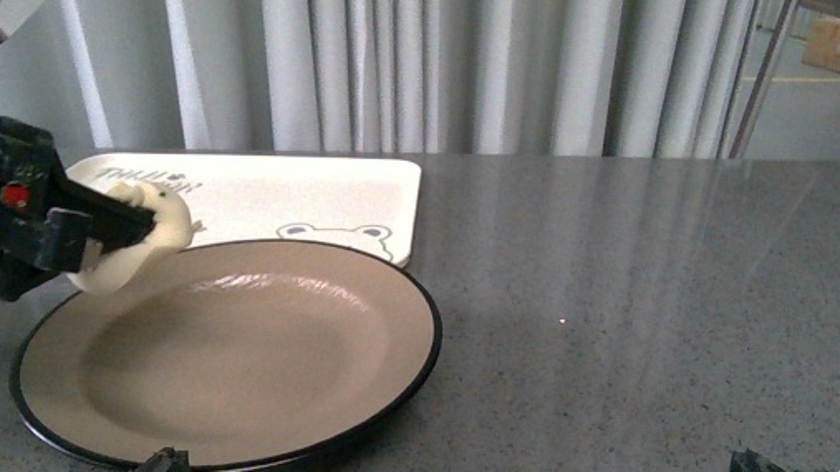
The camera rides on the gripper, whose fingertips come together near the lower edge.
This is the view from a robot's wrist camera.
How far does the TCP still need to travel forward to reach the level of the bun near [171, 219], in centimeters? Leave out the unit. 25.6
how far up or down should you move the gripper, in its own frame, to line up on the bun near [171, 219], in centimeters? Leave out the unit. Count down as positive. 5.9
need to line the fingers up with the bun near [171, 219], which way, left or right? left
